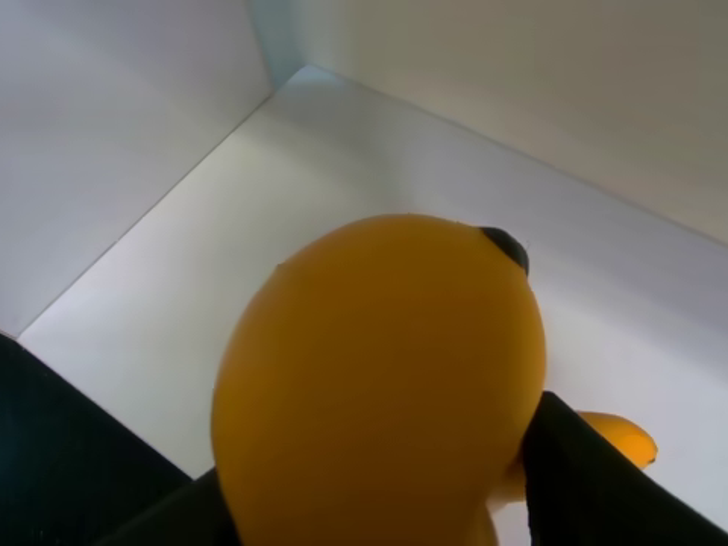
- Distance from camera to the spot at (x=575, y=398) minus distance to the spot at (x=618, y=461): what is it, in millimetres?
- 110 millimetres.
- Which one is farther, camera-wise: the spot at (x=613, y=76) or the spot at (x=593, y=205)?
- The spot at (x=593, y=205).
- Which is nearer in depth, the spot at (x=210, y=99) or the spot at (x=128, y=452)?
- The spot at (x=128, y=452).
